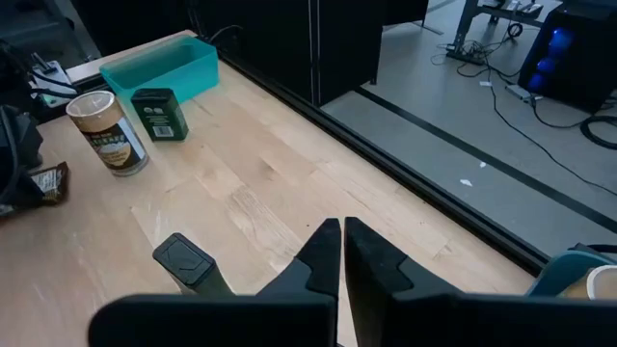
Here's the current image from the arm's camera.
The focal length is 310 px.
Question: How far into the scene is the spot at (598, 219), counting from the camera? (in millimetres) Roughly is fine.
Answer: Approximately 1320 millimeters.

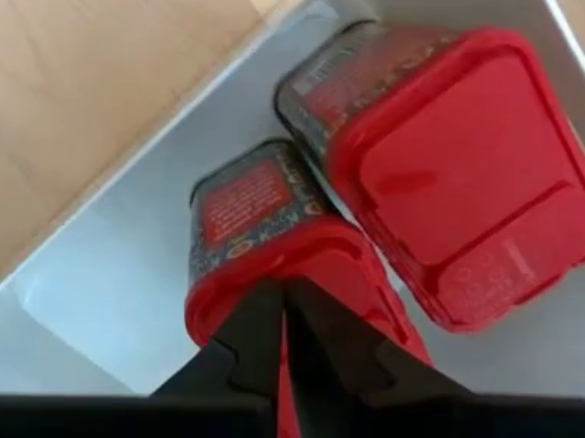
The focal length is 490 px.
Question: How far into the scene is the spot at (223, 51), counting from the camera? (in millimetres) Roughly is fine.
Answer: Approximately 166 millimeters.

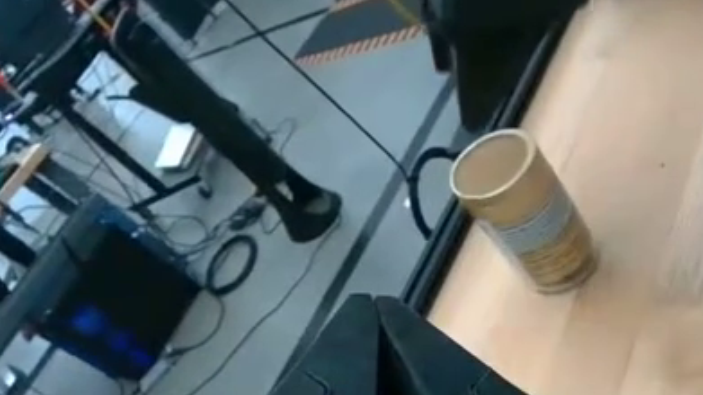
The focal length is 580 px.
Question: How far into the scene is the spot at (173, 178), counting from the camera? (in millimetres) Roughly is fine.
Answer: Approximately 3103 millimeters.

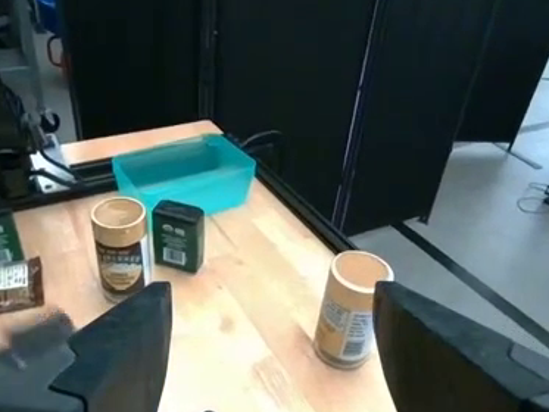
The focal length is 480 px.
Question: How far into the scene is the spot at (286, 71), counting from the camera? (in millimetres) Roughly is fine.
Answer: Approximately 1481 millimeters.

